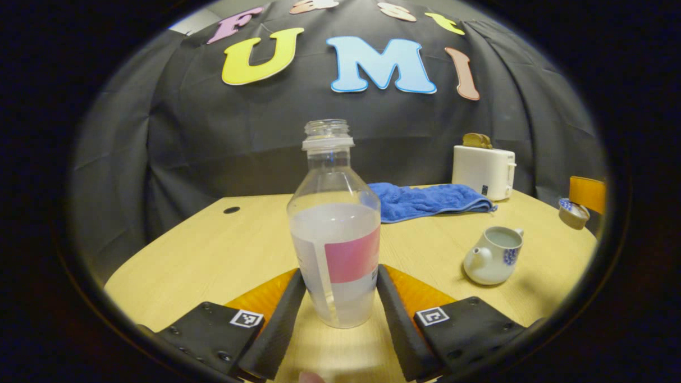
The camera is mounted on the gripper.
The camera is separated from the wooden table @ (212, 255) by 0.279m.
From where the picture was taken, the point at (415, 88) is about 0.489m away.
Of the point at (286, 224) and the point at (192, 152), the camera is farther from the point at (192, 152).
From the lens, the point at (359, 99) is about 0.510m away.
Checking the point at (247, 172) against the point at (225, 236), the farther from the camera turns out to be the point at (247, 172).
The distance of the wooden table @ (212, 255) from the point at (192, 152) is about 0.548m.
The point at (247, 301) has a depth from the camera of 0.082m.
